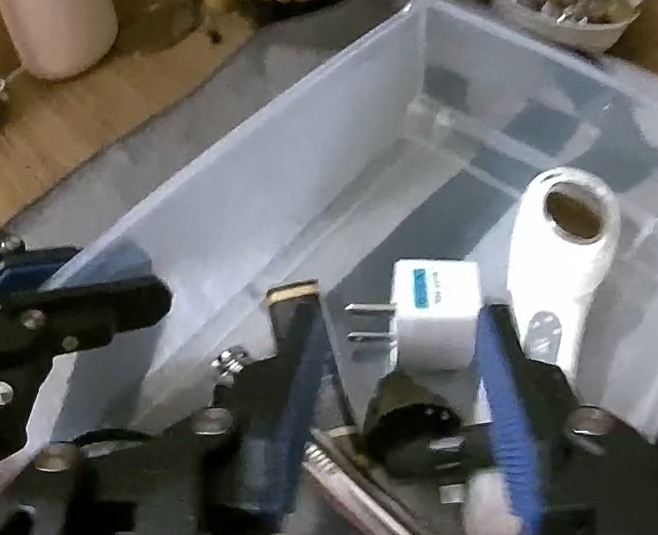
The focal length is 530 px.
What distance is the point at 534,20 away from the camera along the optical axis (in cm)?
27.4

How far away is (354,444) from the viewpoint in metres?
0.176

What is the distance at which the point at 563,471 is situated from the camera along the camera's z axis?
71 mm

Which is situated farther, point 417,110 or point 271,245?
point 417,110

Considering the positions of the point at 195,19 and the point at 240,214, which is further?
the point at 195,19

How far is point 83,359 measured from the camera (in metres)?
0.213

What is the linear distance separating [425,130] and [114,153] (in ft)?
0.570

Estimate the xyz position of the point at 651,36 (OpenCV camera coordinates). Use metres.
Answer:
(0.236, -0.165, 0.312)

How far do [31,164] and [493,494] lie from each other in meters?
0.314

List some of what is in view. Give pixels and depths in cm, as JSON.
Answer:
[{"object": "silver stick", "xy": [369, 509], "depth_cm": 16.0}]

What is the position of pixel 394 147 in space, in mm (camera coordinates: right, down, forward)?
(33, -61, 265)

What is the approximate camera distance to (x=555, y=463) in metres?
0.073

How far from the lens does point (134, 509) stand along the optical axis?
0.073m

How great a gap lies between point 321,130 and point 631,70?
8.29 inches

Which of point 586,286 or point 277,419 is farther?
point 586,286

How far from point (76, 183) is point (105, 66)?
0.431ft

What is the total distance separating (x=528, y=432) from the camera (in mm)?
80

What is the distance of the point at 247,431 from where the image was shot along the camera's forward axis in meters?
0.088
